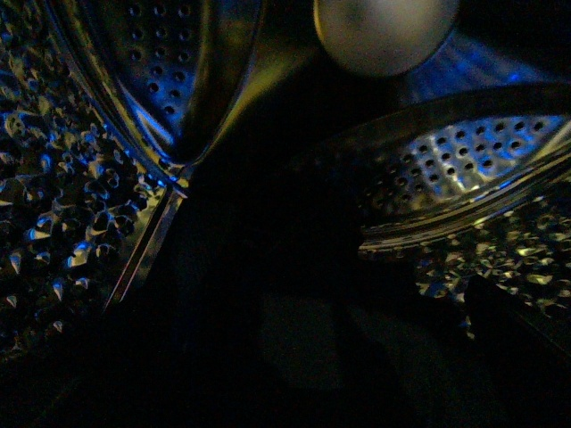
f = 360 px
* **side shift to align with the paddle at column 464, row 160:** 17.6cm to the right
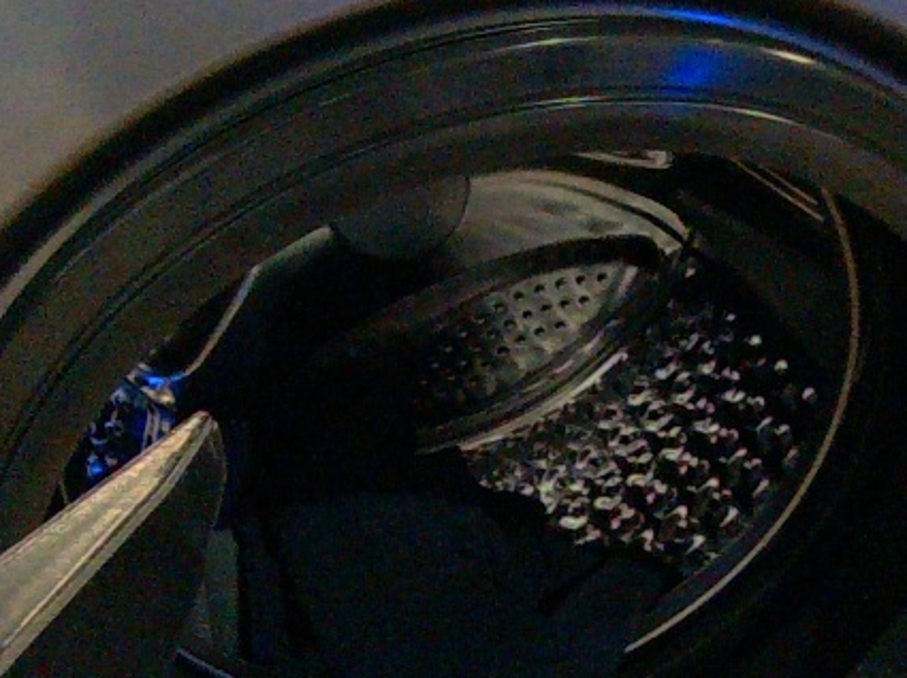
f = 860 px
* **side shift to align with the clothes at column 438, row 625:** 3.4cm to the left
